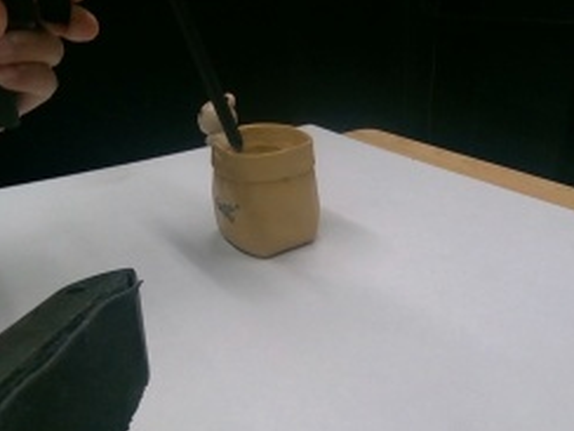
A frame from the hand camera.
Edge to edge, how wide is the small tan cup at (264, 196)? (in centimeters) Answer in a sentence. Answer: The small tan cup at (264, 196) is approximately 7.4 cm in width.
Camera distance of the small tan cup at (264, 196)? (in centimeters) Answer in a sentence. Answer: In camera coordinates, the small tan cup at (264, 196) has a depth of 34.4 cm.
